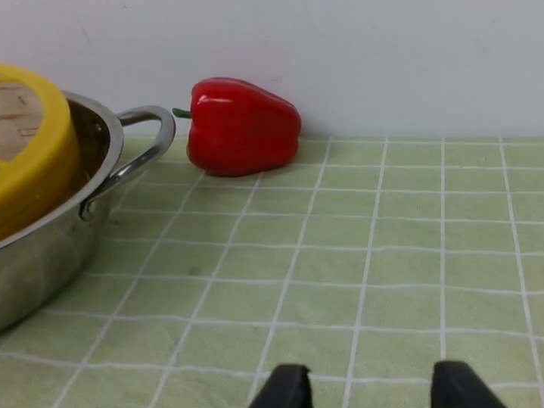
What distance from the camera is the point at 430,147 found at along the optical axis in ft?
1.855

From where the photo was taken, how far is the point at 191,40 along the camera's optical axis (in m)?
0.575

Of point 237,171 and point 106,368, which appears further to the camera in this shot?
point 237,171

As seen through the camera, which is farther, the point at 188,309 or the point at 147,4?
the point at 147,4

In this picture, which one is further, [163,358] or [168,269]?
[168,269]

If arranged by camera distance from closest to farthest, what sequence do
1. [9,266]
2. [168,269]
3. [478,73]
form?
[9,266] < [168,269] < [478,73]

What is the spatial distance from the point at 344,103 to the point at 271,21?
8.9 centimetres

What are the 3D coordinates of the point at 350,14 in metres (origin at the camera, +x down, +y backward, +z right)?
(-0.146, -0.532, 0.061)

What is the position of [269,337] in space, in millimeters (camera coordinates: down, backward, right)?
(73, -375, -1)

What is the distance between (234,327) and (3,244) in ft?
0.408

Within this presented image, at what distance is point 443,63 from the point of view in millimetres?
538

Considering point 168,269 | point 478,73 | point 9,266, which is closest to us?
point 9,266

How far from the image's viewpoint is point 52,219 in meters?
0.371

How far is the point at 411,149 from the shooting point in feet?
1.858

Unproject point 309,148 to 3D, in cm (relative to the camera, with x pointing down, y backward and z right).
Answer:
(-4.7, -58.7, 3.2)

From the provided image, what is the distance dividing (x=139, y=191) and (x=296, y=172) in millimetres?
122

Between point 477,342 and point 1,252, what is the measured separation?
24.3 centimetres

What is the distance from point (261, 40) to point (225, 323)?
26.2cm

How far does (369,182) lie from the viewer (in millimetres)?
523

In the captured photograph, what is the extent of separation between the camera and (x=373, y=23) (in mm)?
532

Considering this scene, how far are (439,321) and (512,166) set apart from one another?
201 millimetres

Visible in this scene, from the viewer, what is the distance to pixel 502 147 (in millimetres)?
549

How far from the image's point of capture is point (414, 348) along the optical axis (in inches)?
13.84
